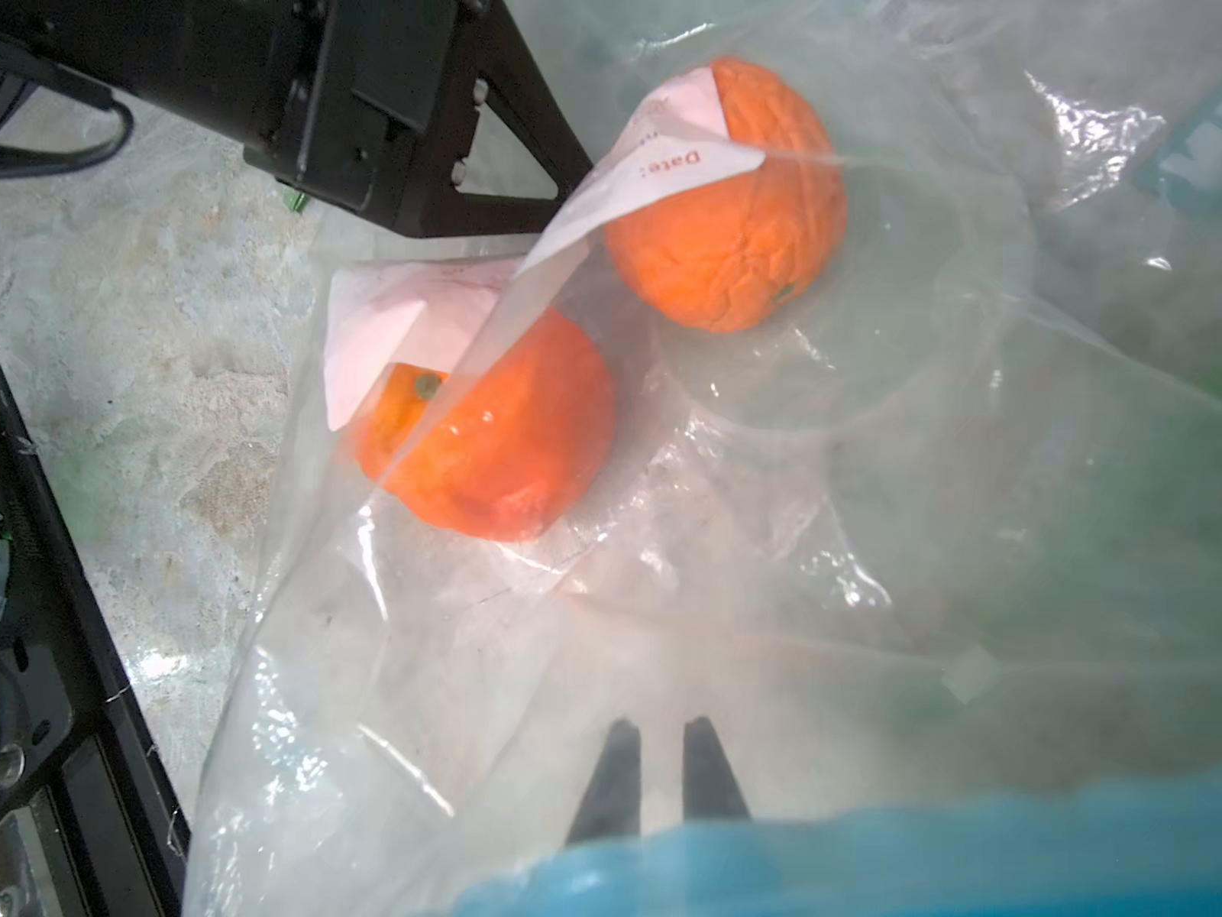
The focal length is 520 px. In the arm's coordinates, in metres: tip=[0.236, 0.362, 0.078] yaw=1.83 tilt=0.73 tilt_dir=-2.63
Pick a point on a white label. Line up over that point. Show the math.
White label: at (410, 334)
Spot straight below the gripper: (700, 684)
Offset right in the image: about -0.067 m
Offset up in the image: about 0.086 m
Image right, in the arm's axes = (cos(yaw), sin(yaw)) = (cos(1.83), sin(1.83)) = (-0.256, 0.967)
Image up, in the arm's axes = (-sin(yaw), cos(yaw)) = (-0.967, -0.256)
Move = offset right * image right + offset up * image up = -0.067 * (-0.256, 0.967) + 0.086 * (-0.967, -0.256) = (-0.066, -0.087) m
New position = tip + move = (0.236, 0.362) + (-0.066, -0.087) = (0.170, 0.275) m
Length of the move = sqrt((-0.066)^2 + (-0.087)^2) = 0.109 m
Lined up before moving (within 0.02 m)? 0.109 >= 0.02, so no
